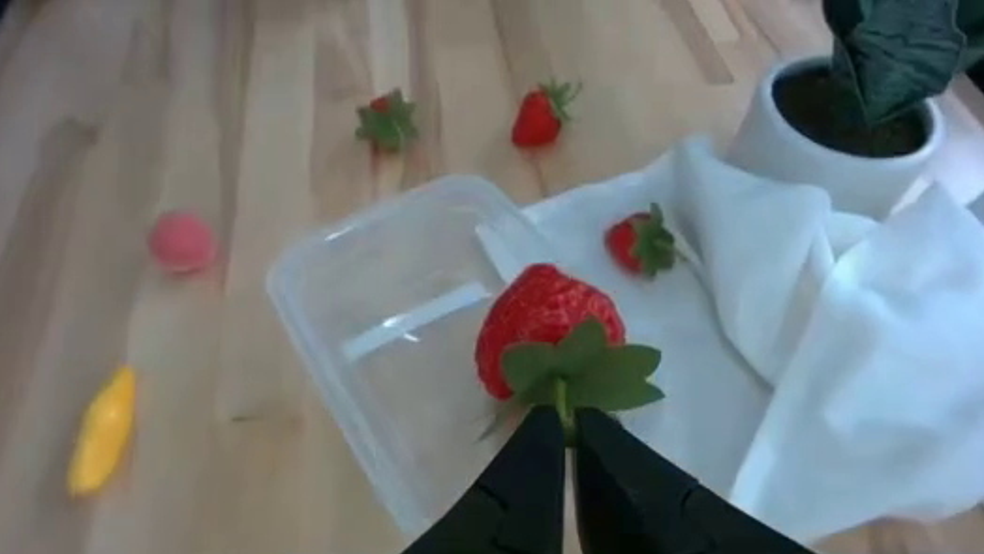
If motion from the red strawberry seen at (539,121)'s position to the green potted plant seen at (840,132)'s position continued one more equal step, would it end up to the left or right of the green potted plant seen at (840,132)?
right
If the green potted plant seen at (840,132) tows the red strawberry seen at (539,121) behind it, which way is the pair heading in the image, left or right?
right
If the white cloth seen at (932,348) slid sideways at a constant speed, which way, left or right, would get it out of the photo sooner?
right
